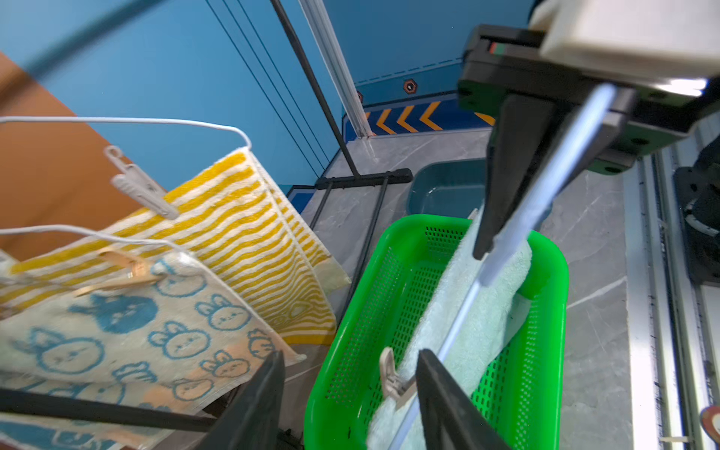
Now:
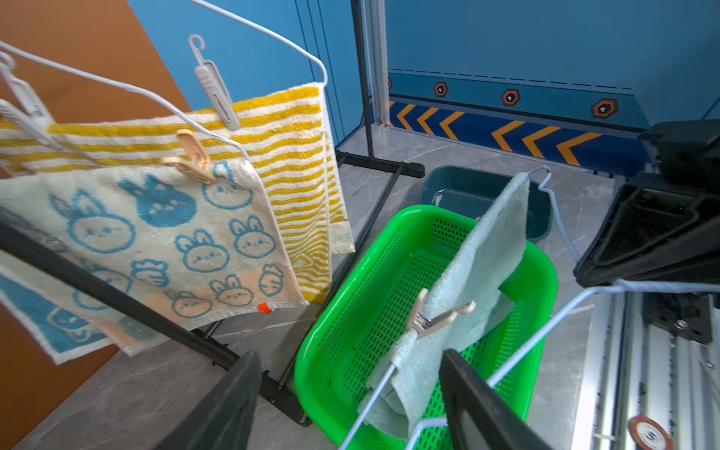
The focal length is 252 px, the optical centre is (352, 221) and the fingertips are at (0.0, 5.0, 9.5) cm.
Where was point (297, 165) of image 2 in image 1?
[251, 229]
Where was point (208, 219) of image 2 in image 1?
[173, 310]
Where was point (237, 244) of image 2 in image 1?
[212, 323]
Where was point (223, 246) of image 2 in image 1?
[198, 329]
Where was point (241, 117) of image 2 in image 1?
[177, 205]
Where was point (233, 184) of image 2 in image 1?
[179, 275]
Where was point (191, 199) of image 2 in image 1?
[147, 299]
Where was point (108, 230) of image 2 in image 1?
[75, 353]
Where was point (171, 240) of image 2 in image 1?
[144, 339]
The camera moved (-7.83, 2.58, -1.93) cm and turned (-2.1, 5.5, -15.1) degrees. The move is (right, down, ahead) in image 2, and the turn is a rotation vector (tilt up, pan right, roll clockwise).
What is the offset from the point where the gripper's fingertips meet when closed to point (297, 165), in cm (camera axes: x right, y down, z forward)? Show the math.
Same point in image 1: (251, 229)
Lens distortion: small
With the camera's turn undone = (251, 229) rotated by (2.1, -5.5, 15.1) degrees = (225, 189)
Parallax in x = 225 - 297 = -72 px
Pixels from centre = 225 - 352 = -127 px
Depth = (focal length * move right - pixels from centre * move ahead) / parallax = (252 * (-7.83) - (-127) * (-1.93)) / (-72) = (-1973.16 - 245.11) / (-72) = -2218.27 / (-72) = 30.8 cm
Right of the camera ~ -6.8 cm
Down from the camera ~ -6.3 cm
Offset = (right, down, depth) - fingertips = (-6.8, -6.3, 30.8) - (0.0, 5.0, 9.5) = (-6.8, -11.3, 21.3) cm
Between the fingers? no
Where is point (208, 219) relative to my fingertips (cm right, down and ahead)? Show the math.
Same point in image 1: (173, 310)
Lens distortion: small
With the camera's turn undone = (173, 310) rotated by (2.1, -5.5, 15.1) degrees = (118, 250)
Parallax in x = 118 - 208 = -90 px
Pixels from centre = 118 - 352 = -234 px
Depth = (focal length * move right - pixels from centre * move ahead) / parallax = (252 * (-7.83) - (-234) * (-1.93)) / (-90) = (-1973.16 - 451.62) / (-90) = -2424.78 / (-90) = 26.9 cm
Right of the camera = (x - centre x) * depth / focal length = (208 - 352) * 26.9 / 252 = -15.4 cm
Down from the camera = (y - centre y) * depth / focal length = (219 - 221) * 26.9 / 252 = -0.2 cm
Offset = (right, down, depth) - fingertips = (-15.4, -0.2, 26.9) - (0.0, 5.0, 9.5) = (-15.4, -5.2, 17.4) cm
Between the fingers? no
